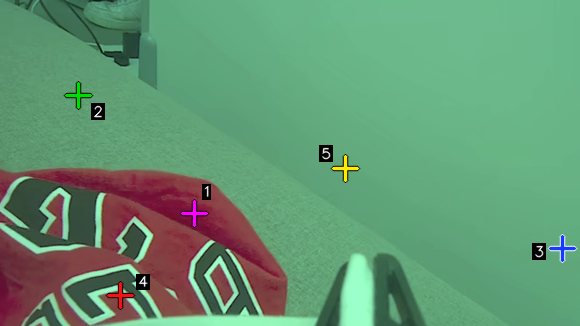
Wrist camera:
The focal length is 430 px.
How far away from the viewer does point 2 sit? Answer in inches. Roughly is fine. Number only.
17
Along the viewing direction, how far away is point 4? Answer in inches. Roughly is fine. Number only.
7
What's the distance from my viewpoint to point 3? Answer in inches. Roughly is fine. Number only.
20
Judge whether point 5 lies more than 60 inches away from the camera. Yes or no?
No.
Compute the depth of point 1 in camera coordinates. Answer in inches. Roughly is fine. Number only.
9
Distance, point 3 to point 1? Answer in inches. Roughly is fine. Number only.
19
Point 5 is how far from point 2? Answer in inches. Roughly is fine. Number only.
15
